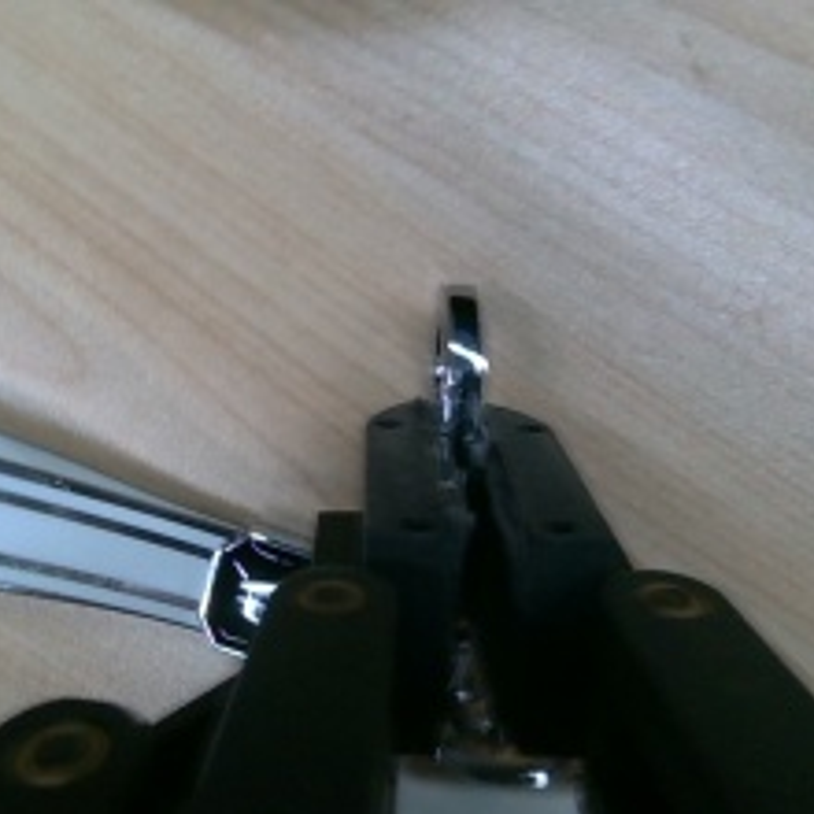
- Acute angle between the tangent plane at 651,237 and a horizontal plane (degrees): 0
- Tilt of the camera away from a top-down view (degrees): 2
